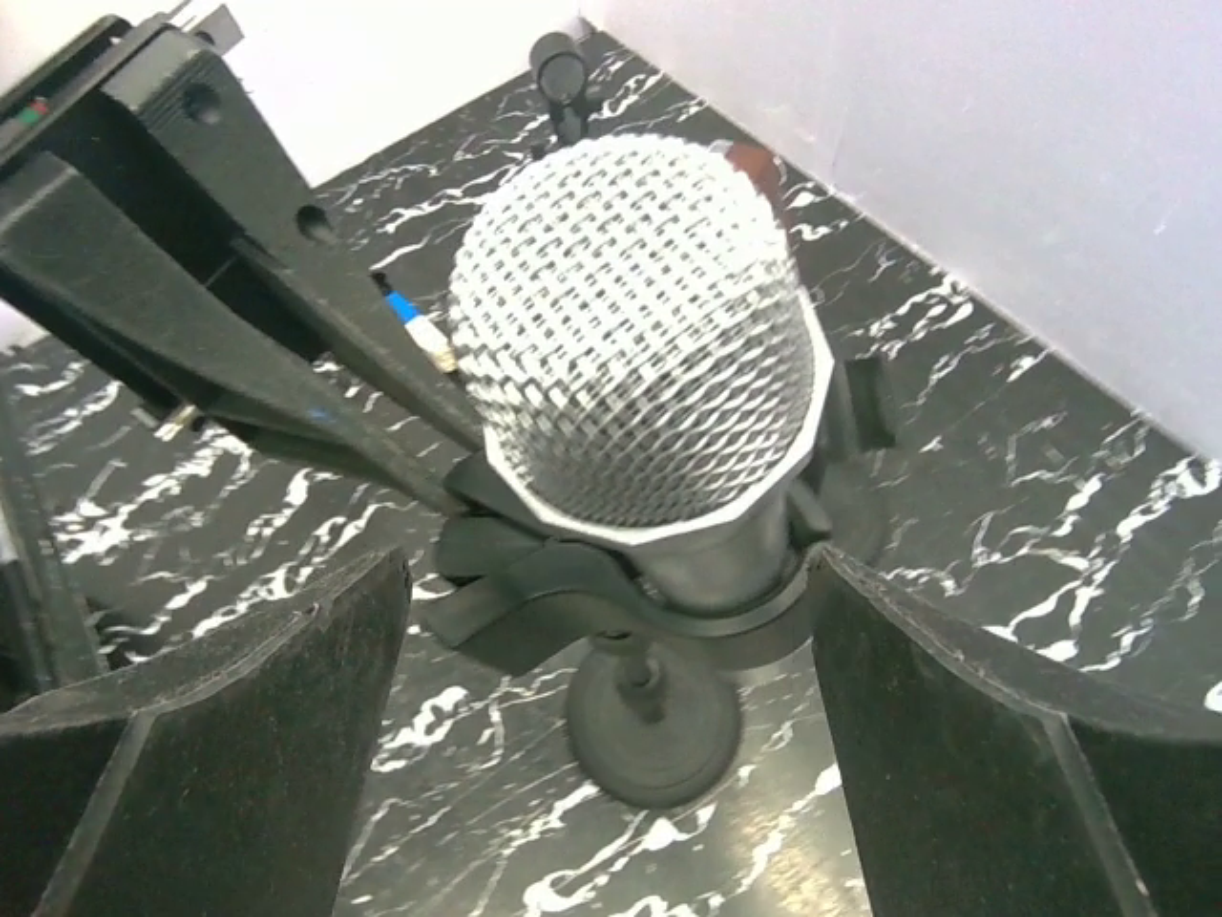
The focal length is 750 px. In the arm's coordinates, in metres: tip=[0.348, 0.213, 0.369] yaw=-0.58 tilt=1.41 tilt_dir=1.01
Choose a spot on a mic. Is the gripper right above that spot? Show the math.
Mic: pixel (642, 352)
Where the gripper would land: (604, 565)
Error right in the image ≈ 0.012 m
Error up in the image ≈ 0.008 m
Image right, in the arm's axes = (cos(yaw), sin(yaw)) = (cos(-0.58), sin(-0.58)) = (0.836, -0.548)
Image up, in the arm's axes = (-sin(yaw), cos(yaw)) = (0.548, 0.836)
Move = error right × image right + error up × image up = 0.012 × (0.836, -0.548) + 0.008 × (0.548, 0.836) = (0.014, 0.000) m
New position = tip + move = (0.348, 0.213) + (0.014, 0.000) = (0.362, 0.213) m
Length of the move = √(0.014² + 0.000²) = 0.014 m
Lined up (within 0.02 m)? 0.014 < 0.02, so yes
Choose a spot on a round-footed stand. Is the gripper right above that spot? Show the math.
Round-footed stand: pixel (655, 717)
Where the gripper would land: (604, 565)
Error right in the image ≈ -0.011 m, after correcting for the viewing angle (in raw pixels, the point is right of the landing spot)
Error up in the image ≈ 0.049 m, after correcting for the viewing angle (in raw pixels, the point is below the landing spot)
Image right, in the arm's axes = (cos(yaw), sin(yaw)) = (cos(-0.58), sin(-0.58)) = (0.836, -0.548)
Image up, in the arm's axes = (-sin(yaw), cos(yaw)) = (0.548, 0.836)
Move = error right × image right + error up × image up = -0.011 × (0.836, -0.548) + 0.049 × (0.548, 0.836) = (0.018, 0.047) m
New position = tip + move = (0.348, 0.213) + (0.018, 0.047) = (0.366, 0.260) m
Length of the move = √(0.018² + 0.047²) = 0.050 m
Lined up (within 0.02 m)? 0.050 ≥ 0.02, so no
